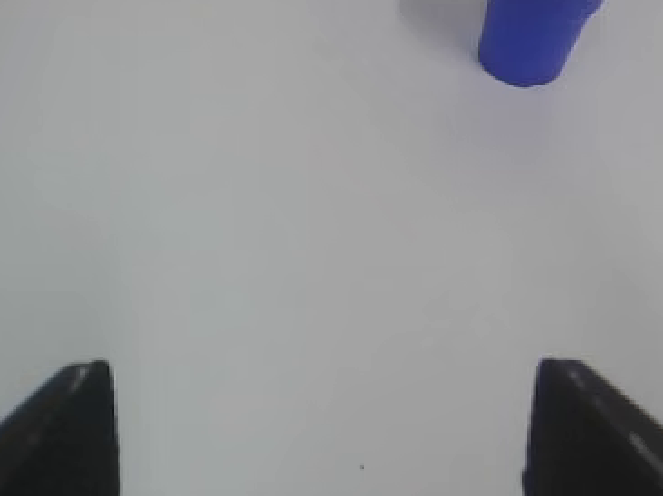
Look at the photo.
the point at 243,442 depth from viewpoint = 370 millimeters
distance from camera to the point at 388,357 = 400 millimeters
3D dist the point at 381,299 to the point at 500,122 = 141 millimeters
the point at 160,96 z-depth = 482 millimeters
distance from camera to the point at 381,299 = 419 millimeters
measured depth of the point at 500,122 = 496 millimeters
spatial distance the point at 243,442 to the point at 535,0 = 273 millimeters
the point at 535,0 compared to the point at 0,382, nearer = the point at 0,382
